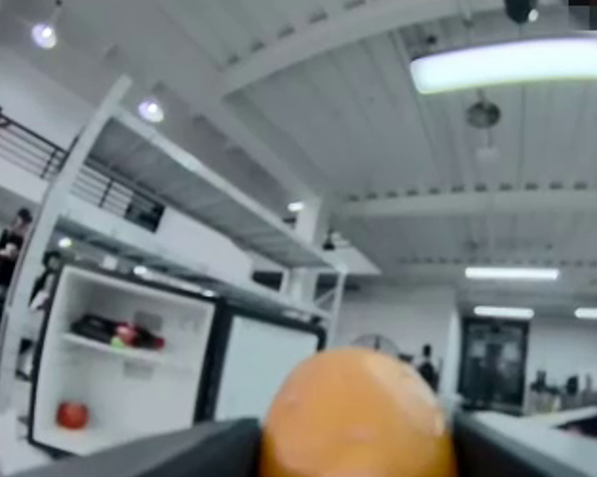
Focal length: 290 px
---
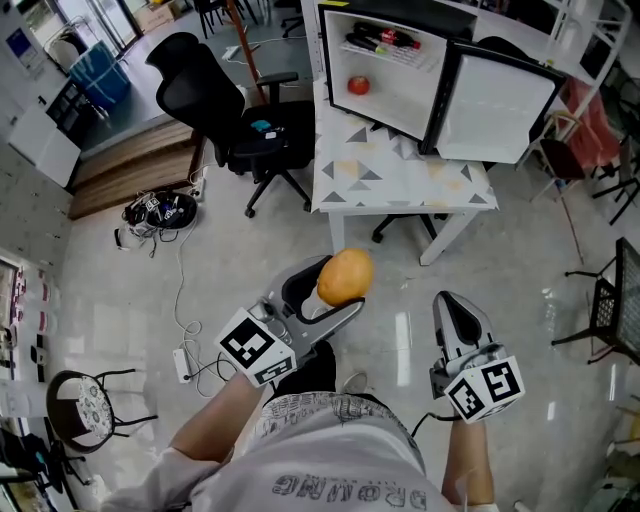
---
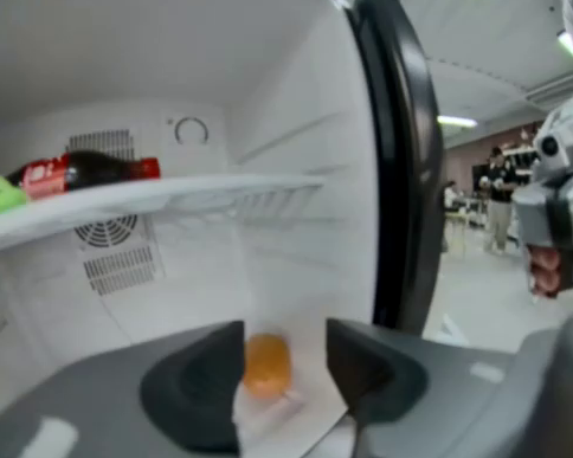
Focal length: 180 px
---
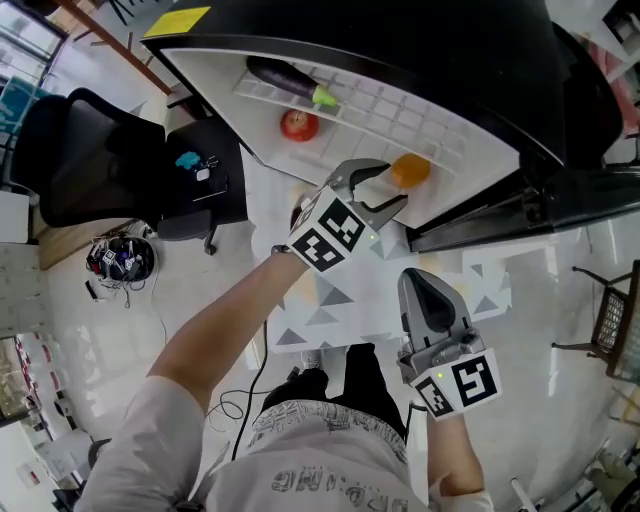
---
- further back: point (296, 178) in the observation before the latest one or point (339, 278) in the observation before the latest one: Point (339, 278) in the observation before the latest one
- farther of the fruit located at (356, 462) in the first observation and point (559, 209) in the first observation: Point (559, 209) in the first observation
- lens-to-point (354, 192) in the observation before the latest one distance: 0.4 feet
